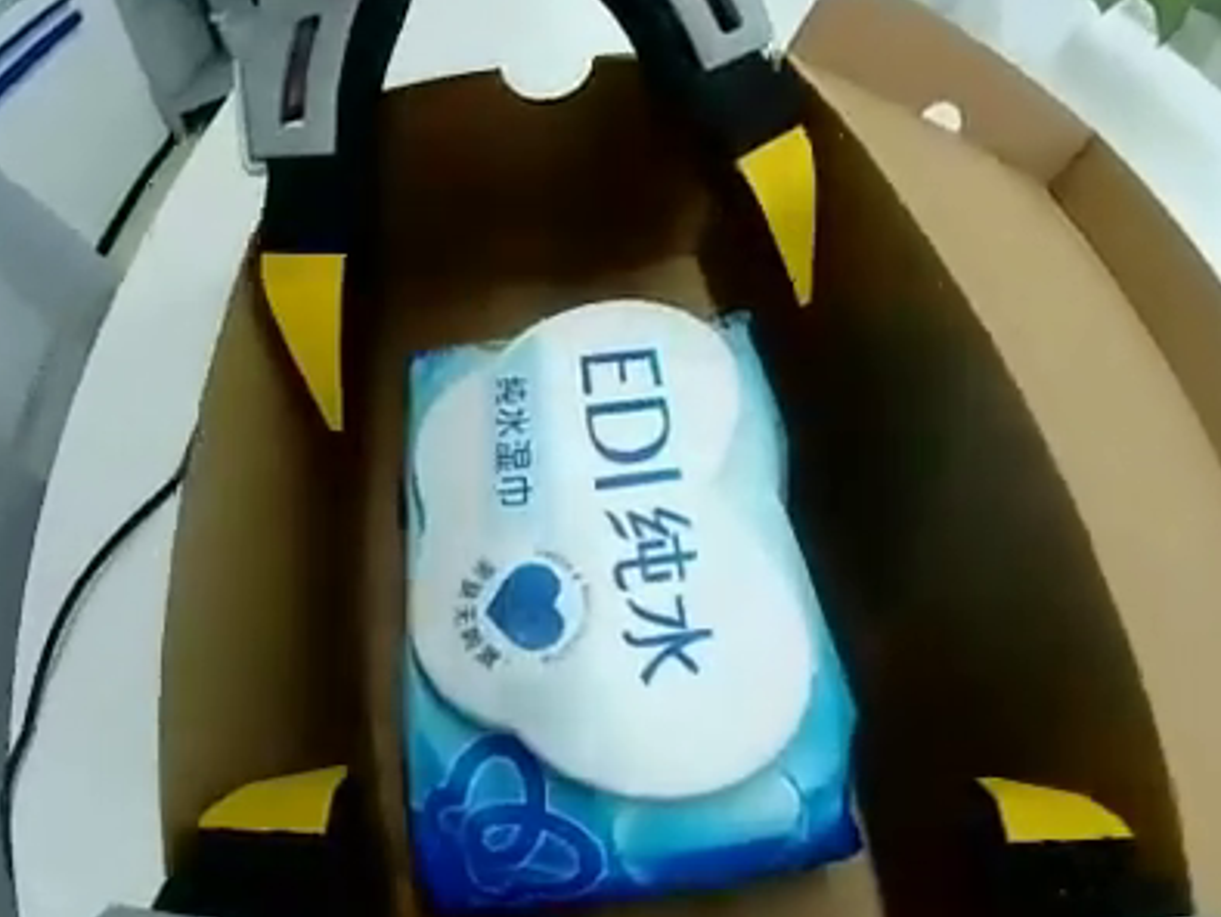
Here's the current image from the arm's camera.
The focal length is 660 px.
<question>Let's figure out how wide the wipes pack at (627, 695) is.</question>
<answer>7.5 cm</answer>
